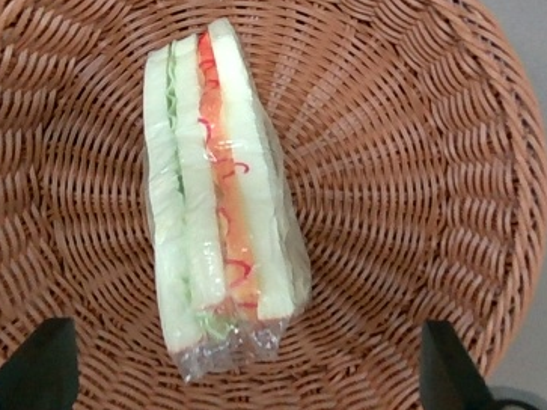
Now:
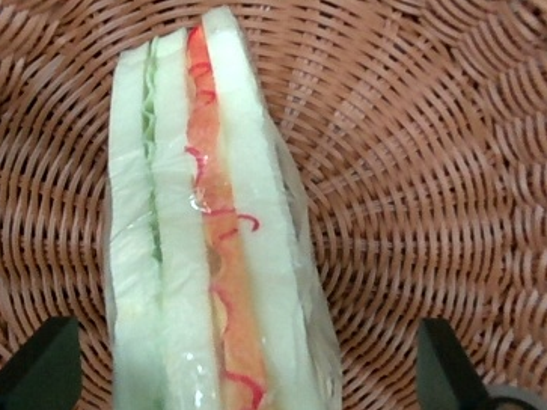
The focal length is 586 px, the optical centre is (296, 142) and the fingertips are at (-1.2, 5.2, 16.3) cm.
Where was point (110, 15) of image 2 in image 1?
[139, 24]
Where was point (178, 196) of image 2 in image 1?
[194, 151]
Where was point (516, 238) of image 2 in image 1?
[448, 190]
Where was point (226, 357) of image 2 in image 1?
[228, 250]
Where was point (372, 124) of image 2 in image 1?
[336, 103]
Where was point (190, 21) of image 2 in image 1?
[199, 28]
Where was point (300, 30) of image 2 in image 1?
[281, 34]
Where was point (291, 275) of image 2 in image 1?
[270, 199]
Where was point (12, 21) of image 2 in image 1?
[69, 31]
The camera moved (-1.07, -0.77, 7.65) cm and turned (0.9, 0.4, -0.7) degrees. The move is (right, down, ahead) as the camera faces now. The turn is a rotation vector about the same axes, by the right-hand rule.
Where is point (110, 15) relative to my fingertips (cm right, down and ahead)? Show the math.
In image 1: (139, 24)
Lens distortion: small
Corrected for the turn = (139, 24) rotated by (-0.9, -0.4, 0.7) degrees = (136, 31)
Disparity in x = 136 - 110 = 26 px
Pixels from centre = 136 - 296 = -160 px
Depth = (focal length * move right - pixels from centre * move ahead) / disparity = (586 * (-1.07) - (-160) * 7.65) / 26 = (-627.02 - (-1224)) / 26 = 596.98 / 26 = 23.0 cm
Right of the camera = (x - centre x) * depth / focal length = (110 - 296) * 23.0 / 586 = -7.3 cm
Down from the camera = (y - centre y) * depth / focal length = (15 - 142) * 23.0 / 586 = -5.0 cm
Offset = (right, down, depth) - fingertips = (-7.3, -5.0, 23.0) - (-1.2, 5.2, 16.3) = (-6.1, -10.2, 6.7) cm
Is that point where the fingertips would close? no
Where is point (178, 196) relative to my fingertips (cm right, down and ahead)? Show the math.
In image 1: (194, 151)
Lens distortion: small
Corrected for the turn = (194, 151) rotated by (-0.9, -0.4, 0.7) degrees = (190, 159)
Disparity in y = 159 - 196 = -37 px
Pixels from centre = 159 - 142 = 17 px
Depth = (focal length * move down - pixels from centre * move ahead) / disparity = (586 * (-0.77) - 17 * 7.65) / (-37) = (-451.22 - 130.05) / (-37) = -581.27 / (-37) = 15.7 cm
Right of the camera = (x - centre x) * depth / focal length = (178 - 296) * 15.7 / 586 = -3.2 cm
Down from the camera = (y - centre y) * depth / focal length = (196 - 142) * 15.7 / 586 = 1.4 cm
Offset = (right, down, depth) - fingertips = (-3.2, 1.4, 15.7) - (-1.2, 5.2, 16.3) = (-2.0, -3.8, -0.6) cm
Is that point where the fingertips would close? no
